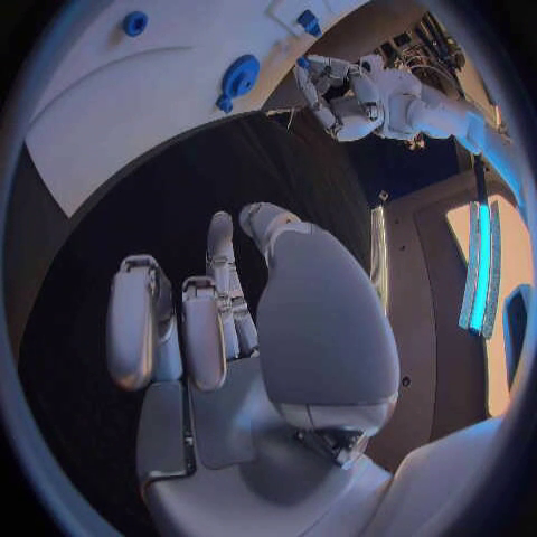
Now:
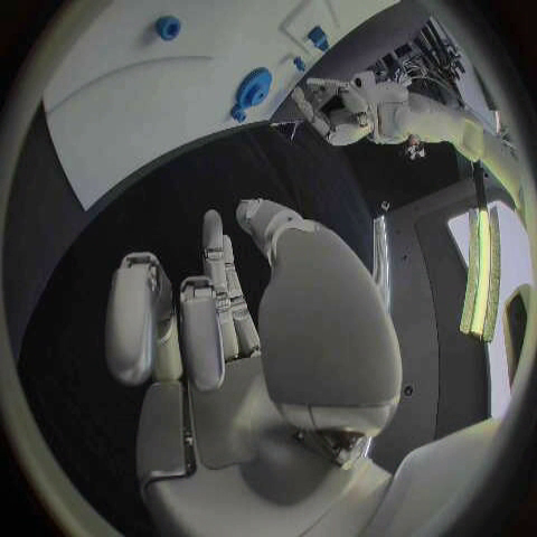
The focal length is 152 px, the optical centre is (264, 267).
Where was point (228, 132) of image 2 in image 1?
[217, 123]
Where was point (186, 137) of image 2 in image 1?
[170, 131]
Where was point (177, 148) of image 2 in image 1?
[161, 144]
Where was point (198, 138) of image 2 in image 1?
[184, 131]
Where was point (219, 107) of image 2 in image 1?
[204, 99]
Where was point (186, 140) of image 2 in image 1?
[170, 135]
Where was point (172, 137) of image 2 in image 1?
[155, 133]
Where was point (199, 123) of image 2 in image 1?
[183, 116]
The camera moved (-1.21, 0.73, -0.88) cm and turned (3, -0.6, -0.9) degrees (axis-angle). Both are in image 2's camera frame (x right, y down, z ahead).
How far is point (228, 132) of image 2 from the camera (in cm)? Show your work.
In image 1: (217, 123)
Lens distortion: too large to triangulate
Estimated depth ≈ 23.9 cm
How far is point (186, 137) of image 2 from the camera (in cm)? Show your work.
In image 1: (170, 131)
Lens distortion: too large to triangulate
Estimated depth ≈ 16.4 cm
